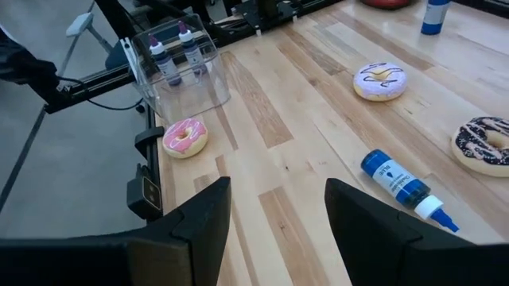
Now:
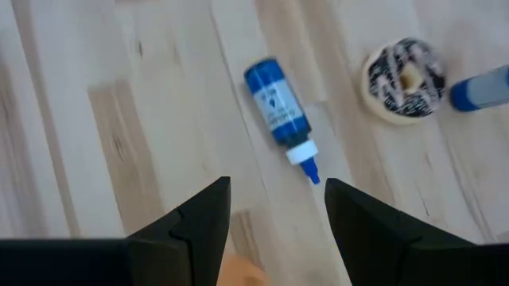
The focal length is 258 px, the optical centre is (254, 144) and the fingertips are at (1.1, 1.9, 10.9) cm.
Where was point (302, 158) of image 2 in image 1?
[430, 210]
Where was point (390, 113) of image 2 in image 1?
[494, 166]
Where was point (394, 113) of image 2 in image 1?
[498, 165]
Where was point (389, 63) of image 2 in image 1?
[470, 134]
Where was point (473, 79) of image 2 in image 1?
out of view
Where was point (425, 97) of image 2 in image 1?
out of view
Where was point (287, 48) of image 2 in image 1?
[384, 146]
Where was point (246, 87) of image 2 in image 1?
[365, 173]
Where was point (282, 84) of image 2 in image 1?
[392, 162]
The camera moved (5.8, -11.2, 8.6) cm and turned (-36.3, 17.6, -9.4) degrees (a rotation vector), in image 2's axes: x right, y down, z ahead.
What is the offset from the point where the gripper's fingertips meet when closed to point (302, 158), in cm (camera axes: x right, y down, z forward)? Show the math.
In image 1: (430, 210)
Lens distortion: small
Corrected for the turn = (430, 210) rotated by (36.3, -17.6, 9.4) degrees = (334, 61)
Disparity in y = 61 − 158 = -97 px
Pixels from centre = 61 − 144 = -83 px
Depth = (focal length × move down − pixels from centre × move ahead) ÷ disparity = (258 × (-11.2) − (-83) × 8.6) ÷ (-97) = (-2889.6 − (-713.8)) ÷ (-97) = -2175.8 ÷ (-97) = 22.4 cm
Right of the camera = (x − centre x) × depth ÷ focal length = (302 − 254) × 22.4 ÷ 258 = 4.2 cm
Down from the camera = (y − centre y) × depth ÷ focal length = (158 − 144) × 22.4 ÷ 258 = 1.2 cm
From the fingertips = (right, down, depth) − fingertips = (4.2, 1.2, 22.4) − (1.1, 1.9, 10.9) = (3.1, -0.7, 11.5) cm
Would the fingertips close on that exact spot? no
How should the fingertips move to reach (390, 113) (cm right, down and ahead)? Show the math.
In image 1: (494, 166)
Lens distortion: small
Corrected for the turn = (494, 166) rotated by (36.3, -17.6, 9.4) degrees = (398, 33)
Disparity in y = 33 − 113 = -80 px
Pixels from centre = 33 − 144 = -111 px
Depth = (focal length × move down − pixels from centre × move ahead) ÷ disparity = (258 × (-11.2) − (-111) × 8.6) ÷ (-80) = (-2889.6 − (-954.6)) ÷ (-80) = -1935 ÷ (-80) = 24.2 cm
Right of the camera = (x − centre x) × depth ÷ focal length = (390 − 254) × 24.2 ÷ 258 = 12.8 cm
Down from the camera = (y − centre y) × depth ÷ focal length = (113 − 144) × 24.2 ÷ 258 = -2.9 cm
From the fingertips = (right, down, depth) − fingertips = (12.8, -2.9, 24.2) − (1.1, 1.9, 10.9) = (11.7, -4.8, 13.3) cm
Would the fingertips close on that exact spot? no
